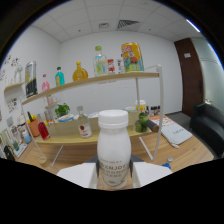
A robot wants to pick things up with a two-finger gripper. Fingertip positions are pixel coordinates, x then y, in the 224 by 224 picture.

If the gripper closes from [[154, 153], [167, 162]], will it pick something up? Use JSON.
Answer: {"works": false, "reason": "finger_hits_object"}

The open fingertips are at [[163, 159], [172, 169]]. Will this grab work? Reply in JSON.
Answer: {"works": true}

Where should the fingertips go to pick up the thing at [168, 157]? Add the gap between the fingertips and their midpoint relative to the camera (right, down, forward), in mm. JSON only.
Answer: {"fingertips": [[162, 162], [172, 166]], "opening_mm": 42, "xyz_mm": [174, 163, 193]}

